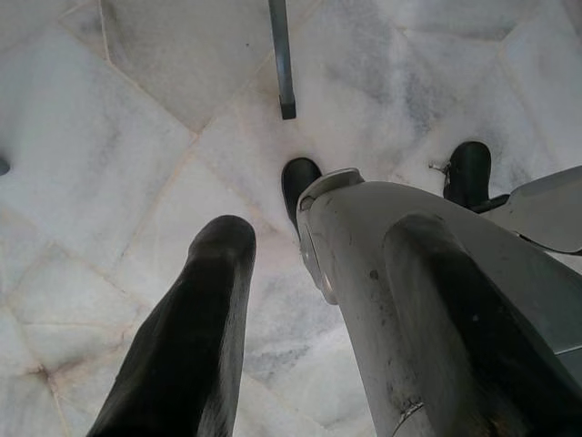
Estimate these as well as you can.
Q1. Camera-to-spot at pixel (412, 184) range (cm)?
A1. About 61.1 centimeters.

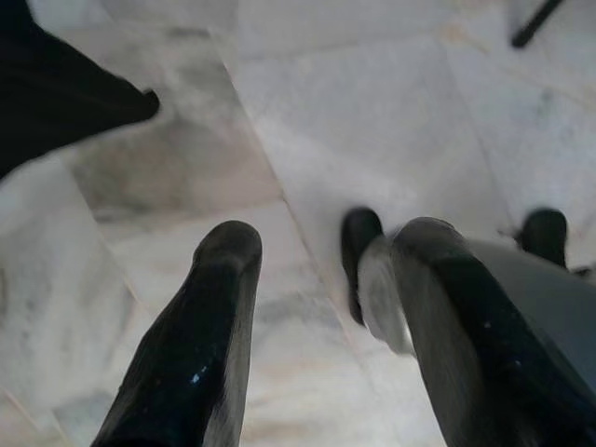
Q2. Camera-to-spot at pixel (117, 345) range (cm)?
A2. About 64.5 centimeters.

